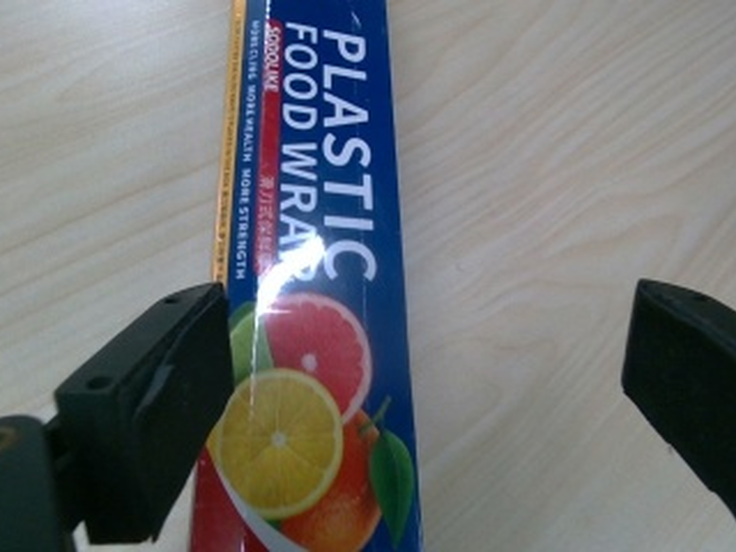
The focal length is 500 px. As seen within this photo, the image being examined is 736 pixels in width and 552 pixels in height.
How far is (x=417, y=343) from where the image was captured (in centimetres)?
18.3

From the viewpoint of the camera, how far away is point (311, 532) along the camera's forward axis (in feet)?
0.35

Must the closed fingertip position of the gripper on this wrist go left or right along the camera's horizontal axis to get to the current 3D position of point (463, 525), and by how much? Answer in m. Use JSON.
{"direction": "right", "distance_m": 0.019}

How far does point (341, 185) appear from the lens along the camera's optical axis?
137 mm

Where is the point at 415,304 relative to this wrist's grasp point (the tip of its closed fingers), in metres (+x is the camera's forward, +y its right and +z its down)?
(0.075, 0.006, 0.003)

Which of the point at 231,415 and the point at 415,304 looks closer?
the point at 231,415

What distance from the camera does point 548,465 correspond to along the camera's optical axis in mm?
176

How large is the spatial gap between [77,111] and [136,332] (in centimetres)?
15.6

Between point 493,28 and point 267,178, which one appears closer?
point 267,178

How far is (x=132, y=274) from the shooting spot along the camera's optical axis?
0.17 metres

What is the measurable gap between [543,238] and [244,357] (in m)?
0.14

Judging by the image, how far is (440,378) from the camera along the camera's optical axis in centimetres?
18.0

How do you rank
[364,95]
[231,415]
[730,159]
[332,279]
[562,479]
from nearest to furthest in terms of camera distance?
1. [231,415]
2. [332,279]
3. [364,95]
4. [562,479]
5. [730,159]

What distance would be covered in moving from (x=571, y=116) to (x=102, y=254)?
0.691 ft

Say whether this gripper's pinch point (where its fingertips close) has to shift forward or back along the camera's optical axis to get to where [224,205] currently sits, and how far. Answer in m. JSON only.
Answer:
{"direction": "forward", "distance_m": 0.021}

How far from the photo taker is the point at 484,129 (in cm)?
22.3

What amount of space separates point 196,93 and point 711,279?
23.6 cm

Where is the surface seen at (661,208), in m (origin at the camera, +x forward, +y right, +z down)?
(0.226, 0.135, -0.031)

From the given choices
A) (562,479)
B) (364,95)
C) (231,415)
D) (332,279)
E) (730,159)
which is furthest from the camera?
(730,159)

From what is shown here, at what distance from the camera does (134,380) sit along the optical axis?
65 millimetres

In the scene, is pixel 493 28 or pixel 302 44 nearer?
pixel 302 44

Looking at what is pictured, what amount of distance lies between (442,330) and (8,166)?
167 millimetres

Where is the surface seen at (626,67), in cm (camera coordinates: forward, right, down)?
(25.5, 13.5, -10.8)

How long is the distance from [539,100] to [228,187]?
0.549ft

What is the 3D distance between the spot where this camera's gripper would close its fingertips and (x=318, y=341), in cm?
2.7

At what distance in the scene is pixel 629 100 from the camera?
247 millimetres

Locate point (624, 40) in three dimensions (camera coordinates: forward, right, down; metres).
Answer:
(0.261, 0.137, -0.126)
